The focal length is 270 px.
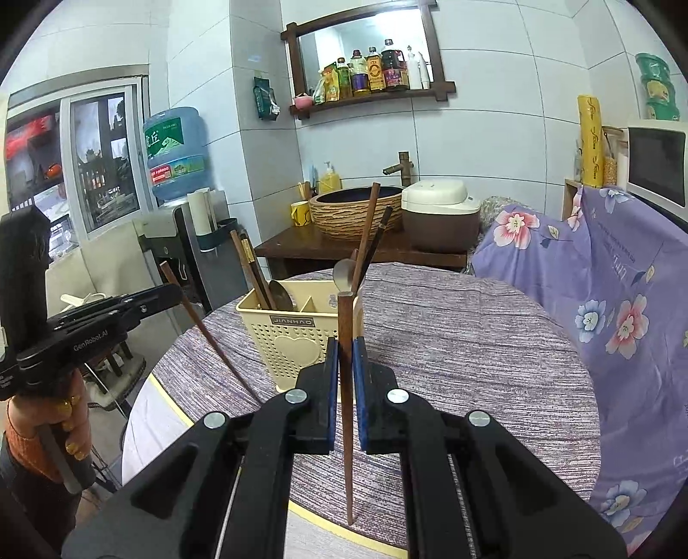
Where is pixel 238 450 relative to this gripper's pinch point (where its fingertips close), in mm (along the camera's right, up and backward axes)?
(-31, -13, 71)

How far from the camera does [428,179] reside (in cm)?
107.3

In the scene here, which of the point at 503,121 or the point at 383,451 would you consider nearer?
the point at 383,451

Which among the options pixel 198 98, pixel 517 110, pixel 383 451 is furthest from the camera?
pixel 198 98

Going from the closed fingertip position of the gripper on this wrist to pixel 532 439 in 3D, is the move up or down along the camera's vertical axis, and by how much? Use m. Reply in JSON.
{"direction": "down", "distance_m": 0.157}

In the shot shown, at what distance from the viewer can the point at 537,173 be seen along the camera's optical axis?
2.780 feet

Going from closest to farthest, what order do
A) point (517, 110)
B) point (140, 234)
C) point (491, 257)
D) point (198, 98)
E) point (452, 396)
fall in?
point (452, 396)
point (491, 257)
point (517, 110)
point (198, 98)
point (140, 234)

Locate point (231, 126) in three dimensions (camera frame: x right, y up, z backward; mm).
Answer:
(-454, 604, -862)

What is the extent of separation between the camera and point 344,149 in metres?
1.148

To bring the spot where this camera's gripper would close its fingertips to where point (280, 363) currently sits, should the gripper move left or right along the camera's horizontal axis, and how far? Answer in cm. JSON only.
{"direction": "left", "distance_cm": 8.5}

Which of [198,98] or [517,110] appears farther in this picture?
[198,98]

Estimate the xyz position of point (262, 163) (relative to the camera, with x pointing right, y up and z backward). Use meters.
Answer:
(-0.348, 0.482, -1.008)

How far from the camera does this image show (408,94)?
0.862m

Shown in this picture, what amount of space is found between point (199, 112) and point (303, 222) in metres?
0.739

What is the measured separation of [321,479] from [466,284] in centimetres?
47.8

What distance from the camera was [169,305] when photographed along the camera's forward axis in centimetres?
17.5

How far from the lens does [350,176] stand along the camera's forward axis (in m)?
1.202

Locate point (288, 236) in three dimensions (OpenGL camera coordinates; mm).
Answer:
(-238, 174, -1091)

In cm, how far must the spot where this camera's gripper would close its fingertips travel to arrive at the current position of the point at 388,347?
30.8

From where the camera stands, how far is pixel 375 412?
0.068 meters

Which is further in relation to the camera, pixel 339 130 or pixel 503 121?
pixel 339 130

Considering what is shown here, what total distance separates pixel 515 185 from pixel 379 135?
64.3 cm

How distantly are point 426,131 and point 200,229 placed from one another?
3.282ft

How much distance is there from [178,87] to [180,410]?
1379mm

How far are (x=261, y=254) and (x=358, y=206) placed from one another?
44.2 centimetres

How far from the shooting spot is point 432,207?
65.7 centimetres

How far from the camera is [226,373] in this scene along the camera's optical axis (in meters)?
0.394
